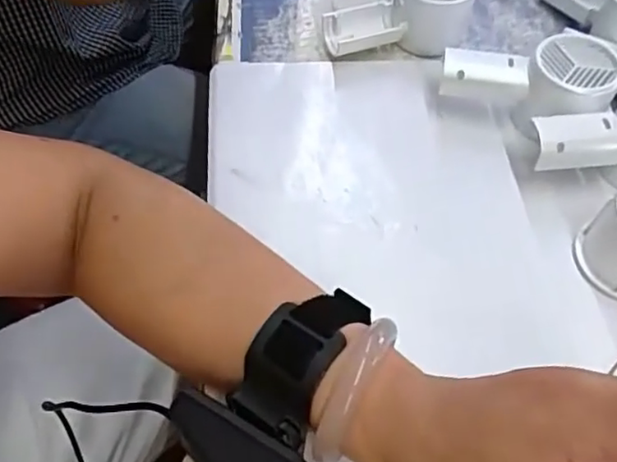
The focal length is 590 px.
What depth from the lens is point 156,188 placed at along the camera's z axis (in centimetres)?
32.3

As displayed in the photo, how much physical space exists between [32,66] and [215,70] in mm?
264

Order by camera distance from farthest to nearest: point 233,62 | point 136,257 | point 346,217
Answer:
point 233,62, point 346,217, point 136,257

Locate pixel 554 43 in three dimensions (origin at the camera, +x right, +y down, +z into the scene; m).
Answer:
(0.167, -0.128, 0.400)

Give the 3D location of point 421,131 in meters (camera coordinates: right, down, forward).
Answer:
(0.080, -0.071, 0.419)

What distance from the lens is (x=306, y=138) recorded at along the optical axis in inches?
16.18

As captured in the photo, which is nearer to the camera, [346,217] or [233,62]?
[346,217]

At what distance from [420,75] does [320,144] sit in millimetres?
100

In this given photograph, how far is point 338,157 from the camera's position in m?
0.406

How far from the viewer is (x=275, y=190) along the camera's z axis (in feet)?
1.293

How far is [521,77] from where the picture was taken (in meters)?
0.398

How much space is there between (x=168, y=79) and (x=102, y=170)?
40.9 cm

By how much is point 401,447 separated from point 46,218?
207 millimetres

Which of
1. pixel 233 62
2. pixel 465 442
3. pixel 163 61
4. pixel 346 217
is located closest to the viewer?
pixel 465 442

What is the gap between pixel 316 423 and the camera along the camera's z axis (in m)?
0.262

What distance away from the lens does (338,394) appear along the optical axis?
25.8 centimetres

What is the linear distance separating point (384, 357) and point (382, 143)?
188mm

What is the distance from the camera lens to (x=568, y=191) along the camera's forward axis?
39.6 centimetres

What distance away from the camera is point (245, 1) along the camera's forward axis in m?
0.485

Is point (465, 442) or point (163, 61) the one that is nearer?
point (465, 442)

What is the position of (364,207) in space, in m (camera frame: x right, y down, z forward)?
(0.037, -0.016, 0.392)

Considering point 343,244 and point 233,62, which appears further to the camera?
point 233,62

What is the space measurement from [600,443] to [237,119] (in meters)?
0.301
